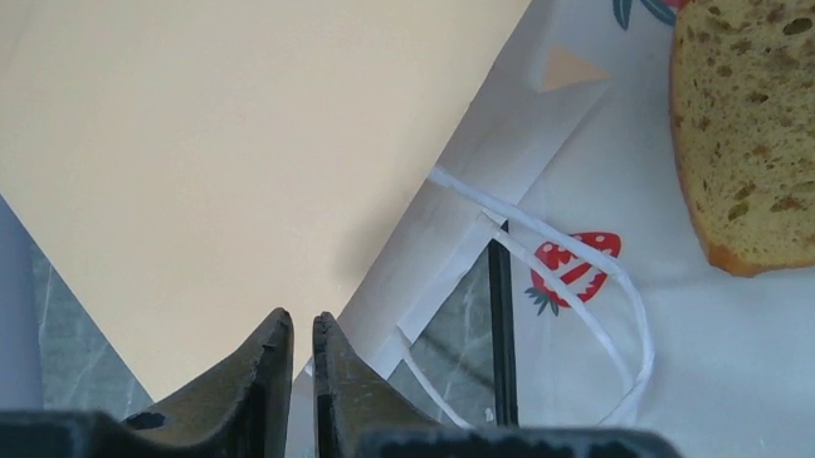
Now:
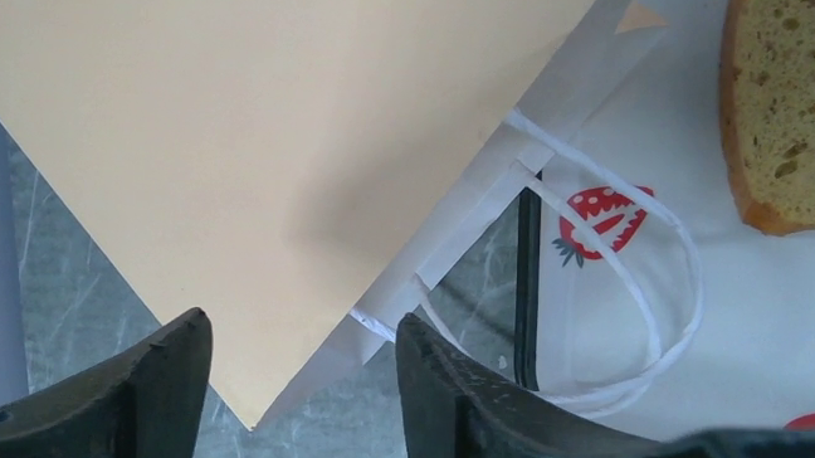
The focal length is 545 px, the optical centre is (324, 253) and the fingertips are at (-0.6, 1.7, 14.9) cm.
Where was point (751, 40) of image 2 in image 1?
[688, 88]
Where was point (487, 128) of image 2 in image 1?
[412, 187]
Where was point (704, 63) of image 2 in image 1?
[655, 111]
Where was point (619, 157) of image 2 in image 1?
[583, 206]
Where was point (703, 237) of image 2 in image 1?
[672, 280]
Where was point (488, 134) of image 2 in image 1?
[412, 192]
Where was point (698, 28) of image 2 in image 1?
[646, 78]
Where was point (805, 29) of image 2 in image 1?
[739, 75]
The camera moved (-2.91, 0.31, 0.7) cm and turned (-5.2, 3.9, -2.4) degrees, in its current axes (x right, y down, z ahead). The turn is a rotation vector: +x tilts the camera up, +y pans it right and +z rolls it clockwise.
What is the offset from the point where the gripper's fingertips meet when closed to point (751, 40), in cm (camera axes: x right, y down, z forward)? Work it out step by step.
Same point in image 1: (688, 88)
Lens distortion: small
Without the rotation = (688, 88) rotated by (5.2, -3.9, 2.4) degrees = (654, 55)
Parallax in x = 654 − 751 = -97 px
Pixels from centre = 654 − 324 = 330 px
Depth = (focal length × move right − pixels from centre × move ahead) / parallax = (545 × (-2.91) − 330 × 0.7) / (-97) = (-1585.95 − 231) / (-97) = -1816.95 / (-97) = 18.7 cm
Right of the camera ≈ 14.9 cm
Down from the camera ≈ -7.5 cm
Offset = (right, down, depth) − fingertips = (14.9, -7.5, 18.7) − (-0.6, 1.7, 14.9) = (15.5, -9.2, 3.8) cm
Would the fingertips close on that exact spot? no
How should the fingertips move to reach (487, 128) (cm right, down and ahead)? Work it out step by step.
Same point in image 1: (412, 187)
Lens distortion: small
Without the rotation = (412, 187) rotated by (5.2, -3.9, 2.4) degrees = (379, 140)
Parallax in x = 379 − 487 = -108 px
Pixels from centre = 379 − 324 = 55 px
Depth = (focal length × move right − pixels from centre × move ahead) / parallax = (545 × (-2.91) − 55 × 0.7) / (-108) = (-1585.95 − 38.5) / (-108) = -1624.45 / (-108) = 15.0 cm
Right of the camera = (x − centre x) × depth / focal length = (487 − 324) × 15.0 / 545 = 4.5 cm
Down from the camera = (y − centre y) × depth / focal length = (128 − 253) × 15.0 / 545 = -3.4 cm
Offset = (right, down, depth) − fingertips = (4.5, -3.4, 15.0) − (-0.6, 1.7, 14.9) = (5.1, -5.1, 0.1) cm
Would the fingertips close on that exact spot? no
